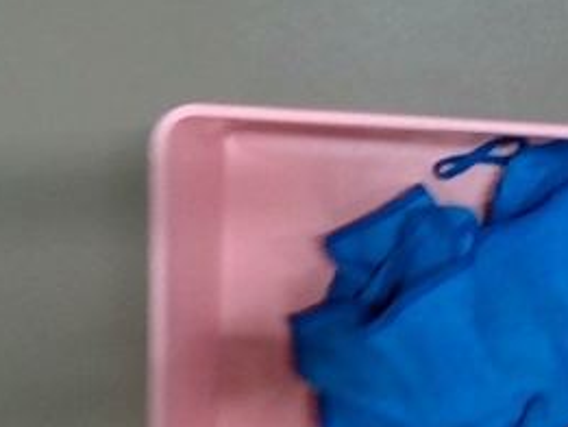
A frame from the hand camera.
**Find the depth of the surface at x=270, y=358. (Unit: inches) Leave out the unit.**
16.3

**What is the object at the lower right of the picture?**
It is a crumpled blue cloth with a small hanging loop.

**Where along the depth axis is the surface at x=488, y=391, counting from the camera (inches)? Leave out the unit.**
14.5

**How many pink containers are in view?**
There is one pink container.

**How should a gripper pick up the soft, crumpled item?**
Pinch a raised fold of the fabric and lift it slowly, so it doesn't snag on the container's rim.

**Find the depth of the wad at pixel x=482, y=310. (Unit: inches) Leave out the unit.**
14.4

